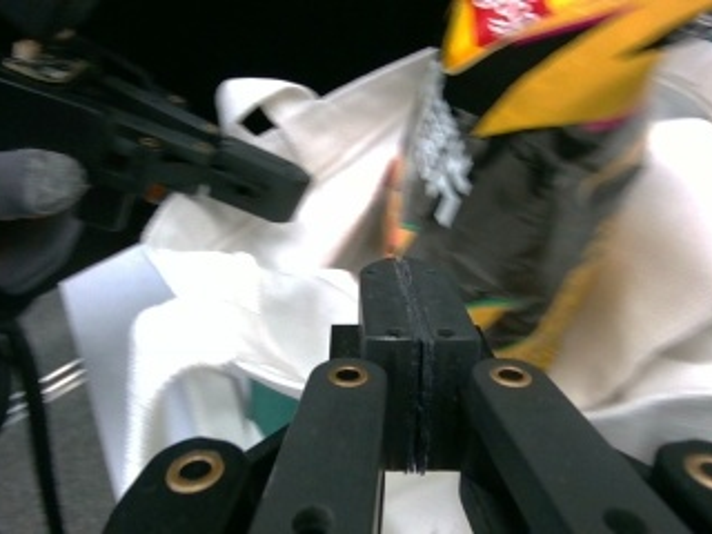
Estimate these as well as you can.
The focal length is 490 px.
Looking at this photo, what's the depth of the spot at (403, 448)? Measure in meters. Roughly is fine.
0.08
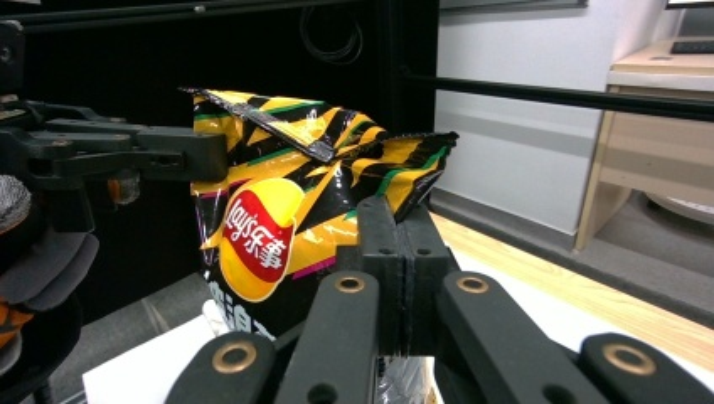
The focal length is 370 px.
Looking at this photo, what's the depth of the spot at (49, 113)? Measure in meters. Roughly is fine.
0.19
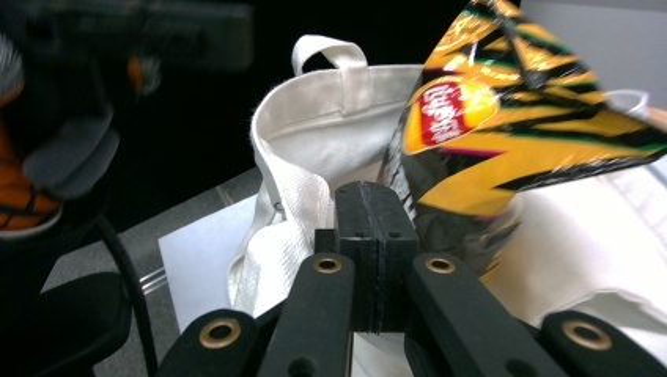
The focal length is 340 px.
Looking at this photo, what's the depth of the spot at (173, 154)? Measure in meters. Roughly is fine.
1.25
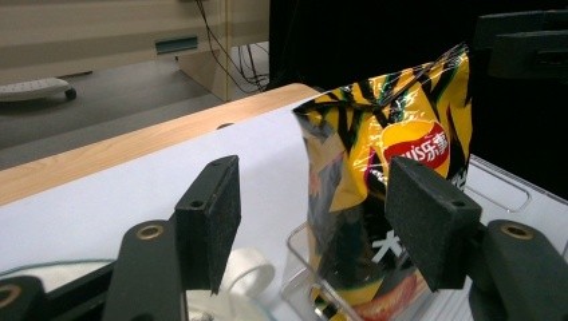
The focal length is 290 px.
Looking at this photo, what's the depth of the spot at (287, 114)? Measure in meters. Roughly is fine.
0.52
